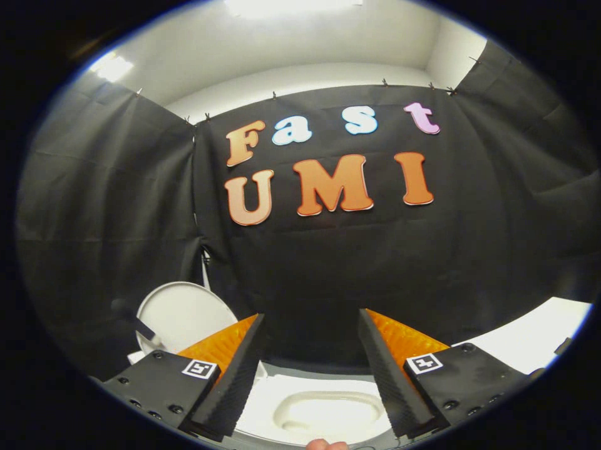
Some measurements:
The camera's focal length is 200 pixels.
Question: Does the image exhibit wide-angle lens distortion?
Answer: Yes, strong fisheye distortion.

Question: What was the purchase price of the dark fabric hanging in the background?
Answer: The photo cannot show that.

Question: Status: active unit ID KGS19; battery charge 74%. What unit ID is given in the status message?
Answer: The unit ID given is KGS19.

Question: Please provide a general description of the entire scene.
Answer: A fisheye view shows a two-fingered gripper with black and orange fingers and square black-and-white markers, pointing towards a pale surface. Black fabric hangs behind it, bearing colourful letters that read "Fast UMI". A pale ceiling with bright lights is visible above, and a round white object stands to the left.

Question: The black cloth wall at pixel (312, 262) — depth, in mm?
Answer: Approx. 1059 mm

